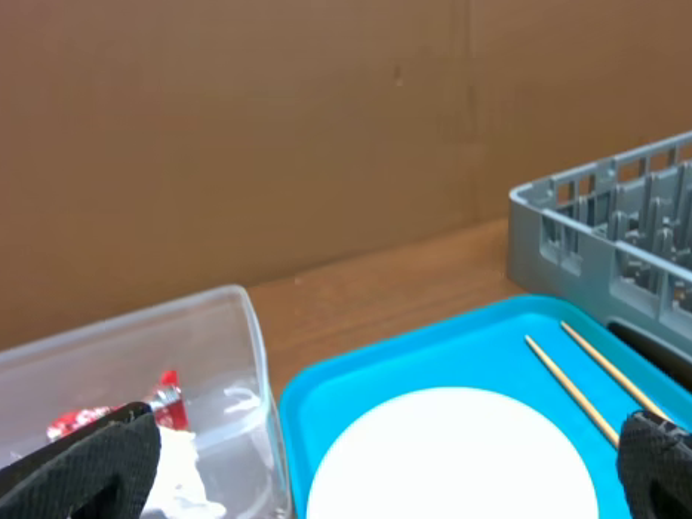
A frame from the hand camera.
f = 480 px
please estimate depth for the spot at pixel (224, 135)
[1] 123.9 centimeters
[2] 58.4 centimeters
[3] 262.7 centimeters
[4] 557.0 centimeters
2
How far into the scene is the spot at pixel (151, 328), counting from the camera?
[1] 88.3 centimeters
[2] 43.9 centimeters
[3] 177.3 centimeters
2
Give me the direct distance from the spot at pixel (212, 252) to the spot at pixel (212, 111).
[1] 17.8 centimeters
[2] 9.7 centimeters
[3] 32.7 centimeters
1
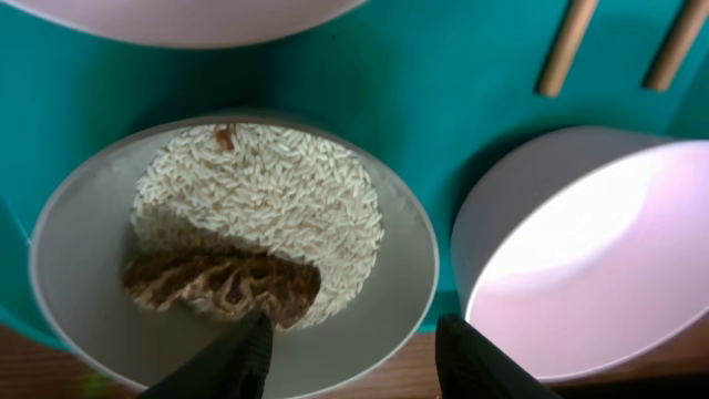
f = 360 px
please estimate depth for the spot at pixel (197, 215)
[1] 13.9 centimeters
[2] 7.9 centimeters
1
How far into the scene is the spot at pixel (101, 381), counting from the camera?
[1] 8.8 centimeters
[2] 19.4 centimeters
[3] 13.1 centimeters
2
Give me the direct distance from the spot at pixel (376, 62) to the spot at pixel (197, 215).
[1] 8.8 centimeters
[2] 6.2 centimeters
1
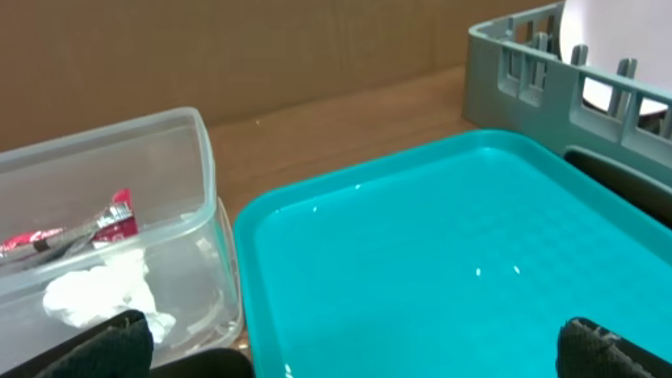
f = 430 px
please estimate depth for the spot at pixel (563, 109)
[1] 61.7 centimeters
[2] 37.2 centimeters
[3] 102.6 centimeters
[4] 170.5 centimeters
2
How far into the scene is the spot at pixel (634, 355), counting from the camera?
[1] 4.8 centimeters
[2] 7.2 centimeters
2
Give me the direct distance from the spot at pixel (563, 109) to the spot at pixel (634, 355).
[1] 35.1 centimeters
[2] 63.8 centimeters
1
